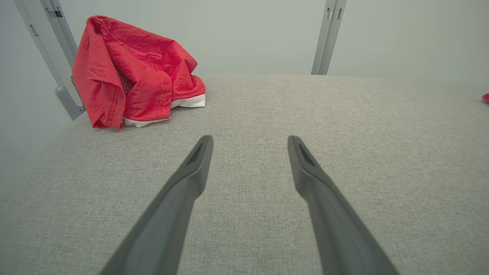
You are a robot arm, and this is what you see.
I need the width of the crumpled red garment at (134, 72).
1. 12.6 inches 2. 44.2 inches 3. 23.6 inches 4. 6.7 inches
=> 4. 6.7 inches
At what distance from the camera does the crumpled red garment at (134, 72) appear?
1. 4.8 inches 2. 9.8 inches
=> 2. 9.8 inches
